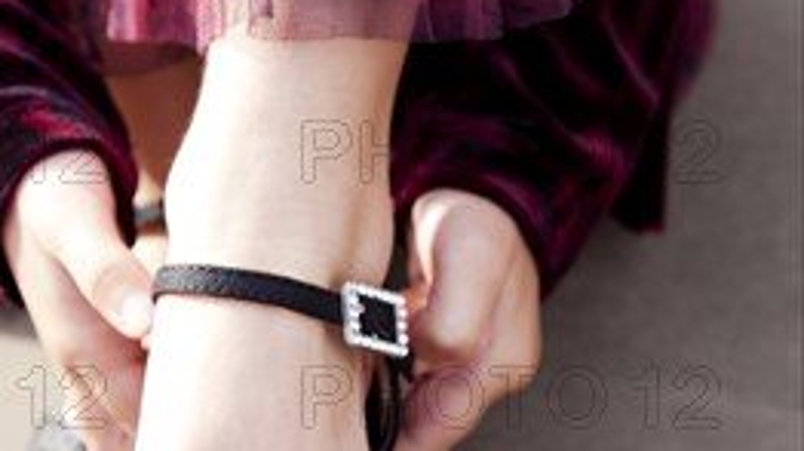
[request] The black ankle strap seen at 336,308 — depth?
[reply] 0.859 m
